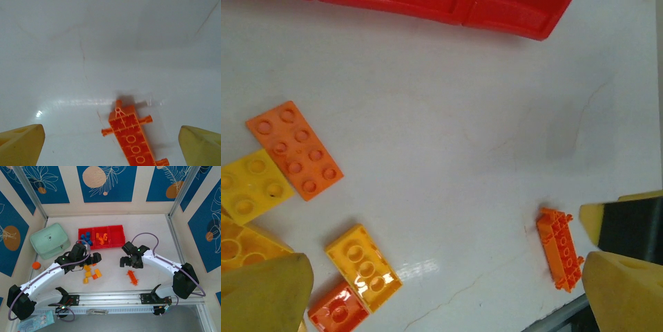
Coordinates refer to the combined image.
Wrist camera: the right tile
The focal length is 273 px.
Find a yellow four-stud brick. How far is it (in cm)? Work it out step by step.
Pixel: (249, 187)
Endpoints: (235, 161), (265, 212)
Apparent size = √((265 - 235)² + (212 - 161)²) = 59 px
True size ≈ 3.1 cm
Distance = focal length × true size / apparent size = 273 × 3.1 / 59 = 14.3 cm
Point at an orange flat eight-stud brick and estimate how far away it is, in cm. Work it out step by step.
Pixel: (293, 159)
Endpoints: (267, 111), (323, 190)
Apparent size = √((323 - 267)² + (190 - 111)²) = 97 px
True size ≈ 6.3 cm
Distance = focal length × true size / apparent size = 273 × 6.3 / 97 = 17.7 cm
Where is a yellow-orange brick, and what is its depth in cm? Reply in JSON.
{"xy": [364, 266], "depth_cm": 20.7}
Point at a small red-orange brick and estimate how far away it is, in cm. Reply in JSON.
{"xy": [338, 311], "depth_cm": 19.6}
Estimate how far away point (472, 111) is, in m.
0.281
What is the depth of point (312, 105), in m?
0.198
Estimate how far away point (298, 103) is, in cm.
19.3
